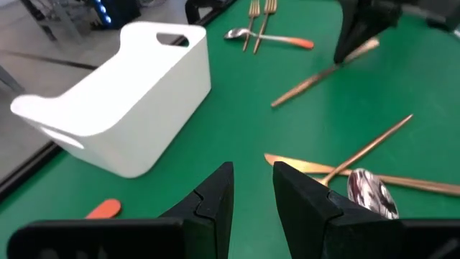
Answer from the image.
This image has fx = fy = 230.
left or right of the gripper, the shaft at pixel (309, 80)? right
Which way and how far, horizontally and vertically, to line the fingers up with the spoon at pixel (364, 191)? right 9.4cm, then down 5.1cm
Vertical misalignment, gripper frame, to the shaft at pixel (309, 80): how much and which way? up 1.3cm
